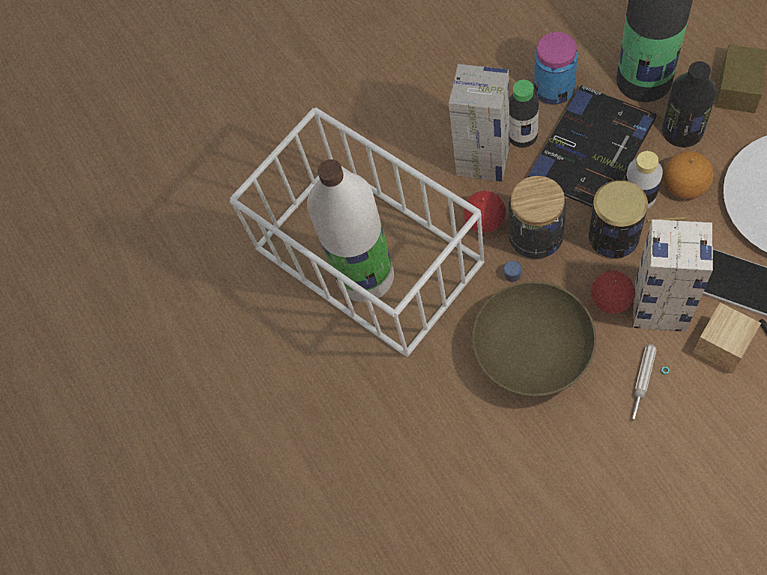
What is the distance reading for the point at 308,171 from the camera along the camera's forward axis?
1.50 metres

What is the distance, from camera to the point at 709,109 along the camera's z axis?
1.41m

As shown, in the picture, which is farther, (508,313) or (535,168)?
(535,168)

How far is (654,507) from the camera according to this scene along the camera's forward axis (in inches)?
50.16

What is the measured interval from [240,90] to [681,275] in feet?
2.69

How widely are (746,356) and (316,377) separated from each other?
1.995 ft

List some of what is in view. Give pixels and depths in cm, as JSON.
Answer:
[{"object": "block", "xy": [741, 78], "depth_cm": 146.8}]

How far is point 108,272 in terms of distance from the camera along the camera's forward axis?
1525 mm

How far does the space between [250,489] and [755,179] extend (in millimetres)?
872

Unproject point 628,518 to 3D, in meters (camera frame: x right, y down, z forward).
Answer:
(0.324, 0.305, 1.272)

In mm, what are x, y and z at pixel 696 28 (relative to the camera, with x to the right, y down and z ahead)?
(512, -424, 1575)

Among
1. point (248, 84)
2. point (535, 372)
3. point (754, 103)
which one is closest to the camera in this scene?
point (535, 372)

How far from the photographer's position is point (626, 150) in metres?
1.49

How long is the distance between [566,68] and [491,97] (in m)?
0.20

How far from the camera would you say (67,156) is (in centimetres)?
162.7

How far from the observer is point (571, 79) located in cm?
149.9

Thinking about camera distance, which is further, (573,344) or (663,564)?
(573,344)

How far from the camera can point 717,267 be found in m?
1.39
